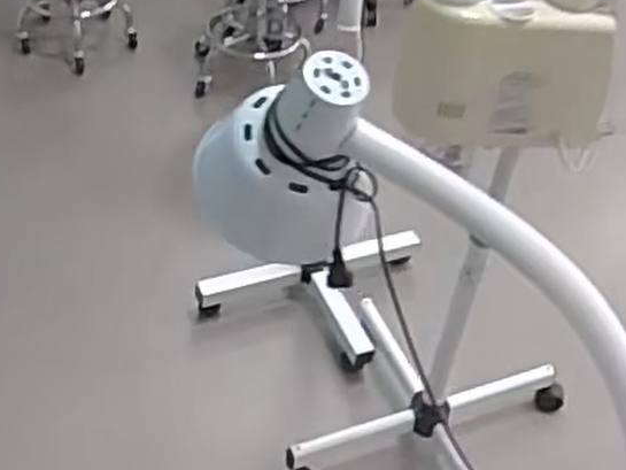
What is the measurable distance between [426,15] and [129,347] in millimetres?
1064

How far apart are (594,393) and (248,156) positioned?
4.031 feet

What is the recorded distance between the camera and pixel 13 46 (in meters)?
2.480

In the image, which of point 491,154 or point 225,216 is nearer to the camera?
point 225,216

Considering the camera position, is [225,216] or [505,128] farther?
[505,128]

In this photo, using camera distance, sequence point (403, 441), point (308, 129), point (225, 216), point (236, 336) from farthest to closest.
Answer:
point (236, 336) > point (403, 441) > point (225, 216) > point (308, 129)

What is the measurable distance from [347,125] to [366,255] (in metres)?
1.208

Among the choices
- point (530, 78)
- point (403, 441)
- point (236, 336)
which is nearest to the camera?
point (530, 78)

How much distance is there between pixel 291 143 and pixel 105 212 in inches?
49.62

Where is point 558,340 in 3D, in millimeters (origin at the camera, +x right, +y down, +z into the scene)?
(471, 197, 1783)

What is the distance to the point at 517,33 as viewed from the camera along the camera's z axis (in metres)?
1.059

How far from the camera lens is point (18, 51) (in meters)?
2.472

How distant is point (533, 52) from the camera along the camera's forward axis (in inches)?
42.69

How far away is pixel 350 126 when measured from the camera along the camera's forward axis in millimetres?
807

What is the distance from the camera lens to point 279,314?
1953 mm

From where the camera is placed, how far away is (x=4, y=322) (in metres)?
1.857

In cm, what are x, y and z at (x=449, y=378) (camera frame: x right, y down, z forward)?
(26.4, 27.2, 180.1)

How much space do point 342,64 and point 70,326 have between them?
1260mm

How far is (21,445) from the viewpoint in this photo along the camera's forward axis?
1747mm

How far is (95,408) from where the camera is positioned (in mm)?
1803

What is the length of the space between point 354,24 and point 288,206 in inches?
33.47

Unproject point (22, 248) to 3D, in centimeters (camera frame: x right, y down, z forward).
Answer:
(-61.4, 2.5, 193.4)

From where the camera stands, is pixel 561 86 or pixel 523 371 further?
pixel 523 371
